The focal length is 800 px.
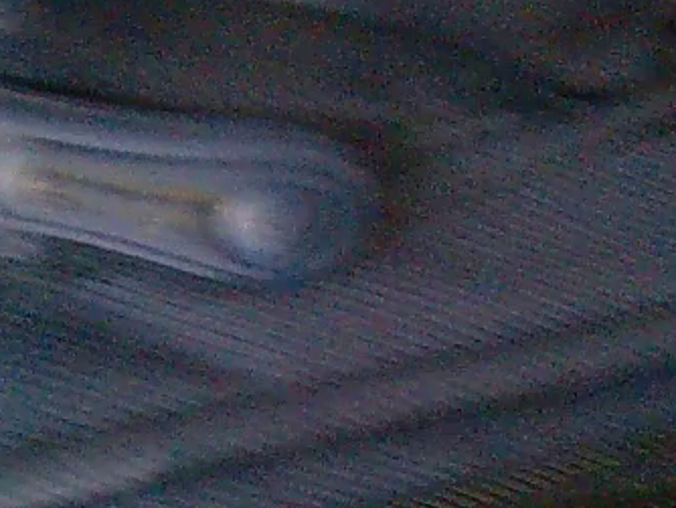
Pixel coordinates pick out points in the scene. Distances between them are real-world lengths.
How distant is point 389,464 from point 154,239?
0.026m

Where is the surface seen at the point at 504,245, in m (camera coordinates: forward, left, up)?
(0.069, -0.014, 0.001)

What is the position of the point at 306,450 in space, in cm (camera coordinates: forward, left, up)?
(6.3, 0.3, -1.6)

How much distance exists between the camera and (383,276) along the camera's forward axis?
6.6 centimetres

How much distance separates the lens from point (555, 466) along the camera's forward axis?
0.226ft

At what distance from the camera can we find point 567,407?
0.069 meters

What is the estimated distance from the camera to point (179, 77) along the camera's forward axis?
62 millimetres

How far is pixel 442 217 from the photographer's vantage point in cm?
6.9

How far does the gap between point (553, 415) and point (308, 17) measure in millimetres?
39

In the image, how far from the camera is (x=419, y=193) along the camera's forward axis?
0.224ft

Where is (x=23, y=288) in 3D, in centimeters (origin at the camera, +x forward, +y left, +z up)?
(6.1, 2.4, -0.3)

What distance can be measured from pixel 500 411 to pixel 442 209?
1.8 cm

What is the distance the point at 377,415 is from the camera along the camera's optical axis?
0.212ft

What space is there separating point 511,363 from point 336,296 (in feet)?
0.052

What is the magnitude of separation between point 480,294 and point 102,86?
0.034 m

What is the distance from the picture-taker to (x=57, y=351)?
0.198ft

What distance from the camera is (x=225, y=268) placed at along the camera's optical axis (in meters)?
0.061

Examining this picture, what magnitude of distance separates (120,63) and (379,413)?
0.034 metres
